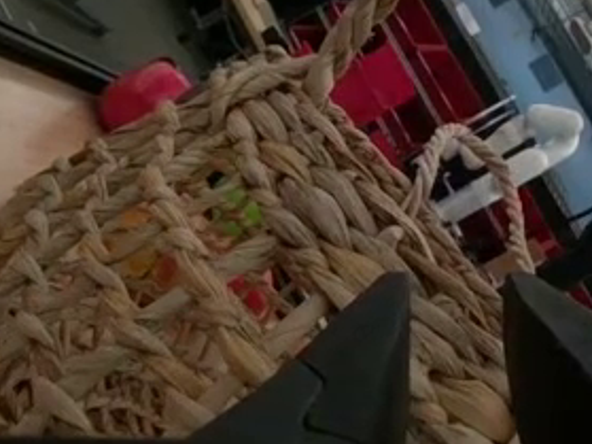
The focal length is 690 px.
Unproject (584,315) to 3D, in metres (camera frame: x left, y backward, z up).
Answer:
(-0.037, -0.083, -0.012)

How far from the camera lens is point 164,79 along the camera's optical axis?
1.950 feet

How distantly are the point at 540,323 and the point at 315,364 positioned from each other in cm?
3.0

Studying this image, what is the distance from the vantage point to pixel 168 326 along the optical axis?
0.592 feet

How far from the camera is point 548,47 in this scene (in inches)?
168.97

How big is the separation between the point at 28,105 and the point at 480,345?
0.419 m

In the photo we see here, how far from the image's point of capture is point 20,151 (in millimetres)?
464

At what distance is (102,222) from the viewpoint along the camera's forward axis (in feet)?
0.723

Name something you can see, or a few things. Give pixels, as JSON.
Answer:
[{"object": "tan wicker basket", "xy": [143, 287]}]

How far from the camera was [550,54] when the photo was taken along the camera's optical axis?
14.042 feet

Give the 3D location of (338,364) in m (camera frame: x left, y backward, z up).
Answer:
(-0.005, -0.073, -0.015)

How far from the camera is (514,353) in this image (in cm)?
9.6

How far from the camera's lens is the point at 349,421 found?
0.062 metres

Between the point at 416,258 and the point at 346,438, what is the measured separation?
138 millimetres
